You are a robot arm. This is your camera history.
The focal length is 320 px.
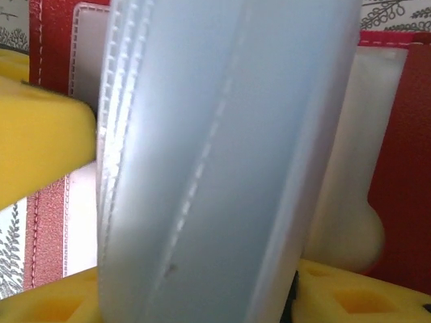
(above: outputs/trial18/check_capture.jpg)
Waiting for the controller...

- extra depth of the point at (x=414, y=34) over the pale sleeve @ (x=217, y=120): 2.7 centimetres.
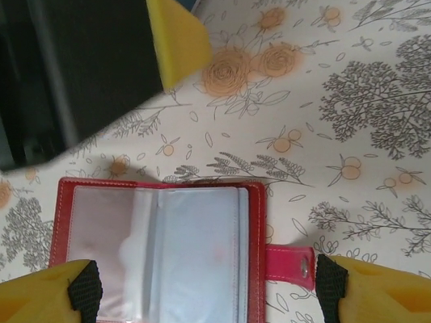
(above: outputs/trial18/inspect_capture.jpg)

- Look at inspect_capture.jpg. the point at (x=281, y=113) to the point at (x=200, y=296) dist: 13.7 centimetres.
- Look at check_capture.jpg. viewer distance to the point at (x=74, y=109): 7.7 centimetres.
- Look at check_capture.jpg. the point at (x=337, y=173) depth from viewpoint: 8.7 centimetres.
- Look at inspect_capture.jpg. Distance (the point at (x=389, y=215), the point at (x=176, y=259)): 13.9 centimetres.
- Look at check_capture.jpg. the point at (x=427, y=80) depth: 7.6 centimetres.
